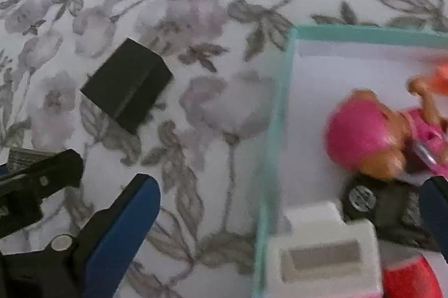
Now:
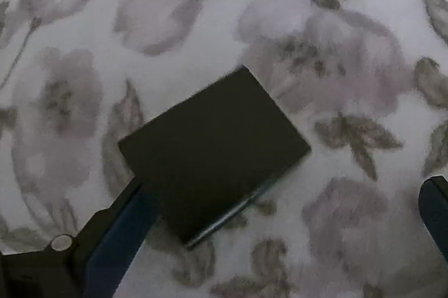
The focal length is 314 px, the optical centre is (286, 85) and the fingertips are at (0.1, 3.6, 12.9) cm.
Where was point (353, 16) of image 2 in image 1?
out of view
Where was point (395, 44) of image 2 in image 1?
[216, 1]
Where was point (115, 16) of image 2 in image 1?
[74, 47]
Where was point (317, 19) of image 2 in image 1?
[172, 7]
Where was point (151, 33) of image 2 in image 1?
[94, 47]
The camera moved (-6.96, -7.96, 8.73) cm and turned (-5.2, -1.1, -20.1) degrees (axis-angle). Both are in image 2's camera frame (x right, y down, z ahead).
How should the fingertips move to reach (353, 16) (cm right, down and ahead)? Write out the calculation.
Match in image 1: out of view, so can't triangulate
Depth by eye ~ 14.1 cm
Right of the camera = (x - centre x) * depth / focal length = (353 - 286) * 14.1 / 314 = 3.0 cm
Down from the camera = (y - centre y) * depth / focal length = (16 - 85) * 14.1 / 314 = -3.1 cm
From the fingertips = (right, down, depth) - fingertips = (3.0, -3.1, 14.1) - (0.1, 3.6, 12.9) = (2.9, -6.7, 1.2) cm
Is that point where the fingertips would close? no
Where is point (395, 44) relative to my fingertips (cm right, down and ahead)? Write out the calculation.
Match in image 1: (216, 1)
Lens distortion: small
Corrected for the turn = (216, 1) rotated by (5.2, 1.1, 20.1) degrees = (259, -48)
Disparity in x = 259 - 395 = -136 px
Pixels from centre = 259 - 286 = -27 px
Depth = (focal length * move right - pixels from centre * move ahead) / disparity = (314 * (-6.96) - (-27) * 8.73) / (-136) = (-2185.44 - (-235.71)) / (-136) = -1949.73 / (-136) = 14.3 cm
Right of the camera ~ 5.2 cm
Down from the camera ~ -1.9 cm
From the fingertips = (right, down, depth) - fingertips = (5.2, -1.9, 14.3) - (0.1, 3.6, 12.9) = (5.1, -5.5, 1.4) cm
Is that point where the fingertips would close? no
